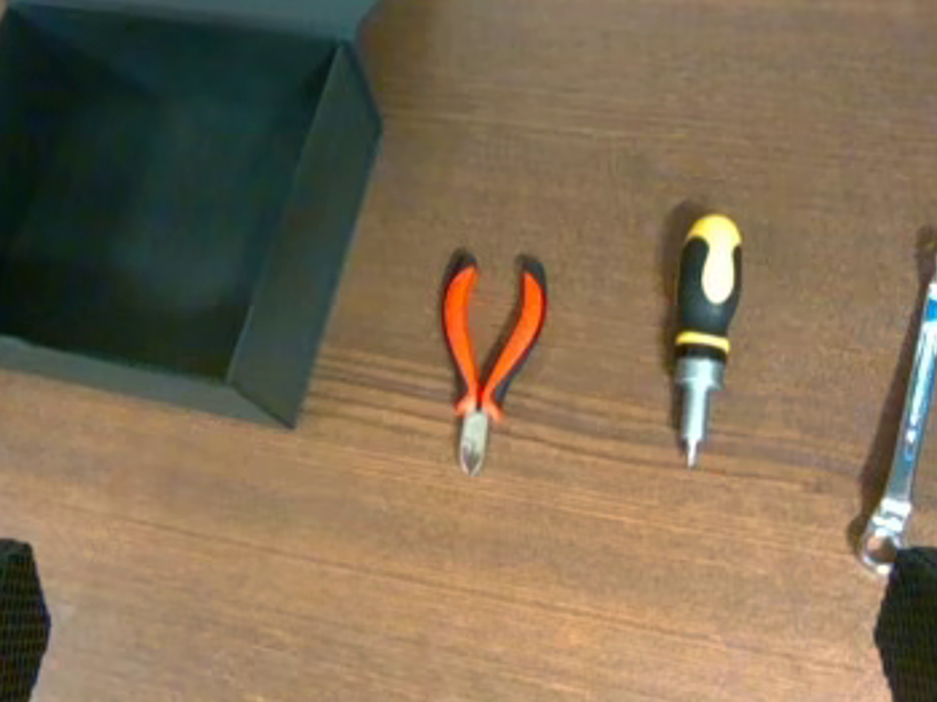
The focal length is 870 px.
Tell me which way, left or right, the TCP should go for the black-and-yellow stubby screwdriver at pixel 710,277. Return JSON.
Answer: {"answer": "right"}
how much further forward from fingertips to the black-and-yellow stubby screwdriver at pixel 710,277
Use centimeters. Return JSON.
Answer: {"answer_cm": 30.3}
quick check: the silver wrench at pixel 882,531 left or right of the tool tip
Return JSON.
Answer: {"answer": "right"}
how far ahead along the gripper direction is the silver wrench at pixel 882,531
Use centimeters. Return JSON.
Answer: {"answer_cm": 23.2}
